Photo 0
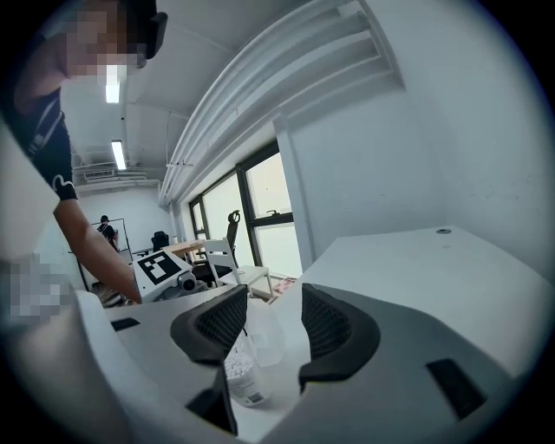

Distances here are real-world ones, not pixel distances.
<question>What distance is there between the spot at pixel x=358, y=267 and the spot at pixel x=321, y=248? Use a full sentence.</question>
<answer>distance from the spot at pixel x=358, y=267 to the spot at pixel x=321, y=248 is roughly 25.1 inches</answer>
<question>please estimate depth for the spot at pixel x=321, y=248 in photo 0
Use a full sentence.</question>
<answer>The spot at pixel x=321, y=248 in photo 0 appears at a camera distance of 38.0 inches.</answer>
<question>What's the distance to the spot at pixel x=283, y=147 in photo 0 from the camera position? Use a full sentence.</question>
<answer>From the lens, the spot at pixel x=283, y=147 in photo 0 is about 38.9 inches away.</answer>
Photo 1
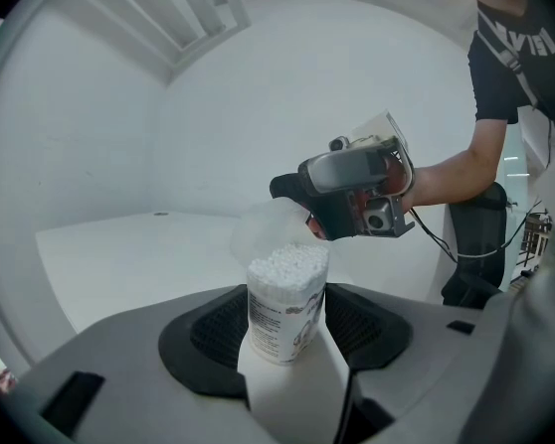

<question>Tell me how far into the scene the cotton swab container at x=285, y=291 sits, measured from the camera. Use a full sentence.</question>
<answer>From where the picture was taken, the cotton swab container at x=285, y=291 is about 2.9 inches away.</answer>
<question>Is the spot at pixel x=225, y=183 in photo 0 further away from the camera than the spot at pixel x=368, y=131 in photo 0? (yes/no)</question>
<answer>Yes.</answer>
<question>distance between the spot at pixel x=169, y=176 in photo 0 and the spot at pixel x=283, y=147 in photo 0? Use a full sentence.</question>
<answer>The 3D distance between the spot at pixel x=169, y=176 in photo 0 and the spot at pixel x=283, y=147 in photo 0 comes to 80.8 inches.</answer>
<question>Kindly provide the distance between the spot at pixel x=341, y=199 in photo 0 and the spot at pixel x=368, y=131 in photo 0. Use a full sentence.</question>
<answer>In the real scene, the spot at pixel x=341, y=199 in photo 0 and the spot at pixel x=368, y=131 in photo 0 are separated by 19.2 inches, point to point.</answer>
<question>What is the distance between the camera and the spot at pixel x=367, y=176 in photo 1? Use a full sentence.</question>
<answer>The z-distance from the camera to the spot at pixel x=367, y=176 in photo 1 is 3.9 inches.</answer>
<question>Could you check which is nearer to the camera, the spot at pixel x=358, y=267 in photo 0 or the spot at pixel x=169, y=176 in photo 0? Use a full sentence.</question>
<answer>Comparing the spot at pixel x=358, y=267 in photo 0 with the spot at pixel x=169, y=176 in photo 0, the nearer to the camera is the spot at pixel x=358, y=267 in photo 0.</answer>
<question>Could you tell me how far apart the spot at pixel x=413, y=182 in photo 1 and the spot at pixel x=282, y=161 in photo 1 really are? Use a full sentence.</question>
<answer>The real-world distance between the spot at pixel x=413, y=182 in photo 1 and the spot at pixel x=282, y=161 in photo 1 is approximately 22.2 inches.</answer>
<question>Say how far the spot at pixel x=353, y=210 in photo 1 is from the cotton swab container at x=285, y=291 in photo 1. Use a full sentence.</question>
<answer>The spot at pixel x=353, y=210 in photo 1 and the cotton swab container at x=285, y=291 in photo 1 sit about 5.6 inches from each other.</answer>
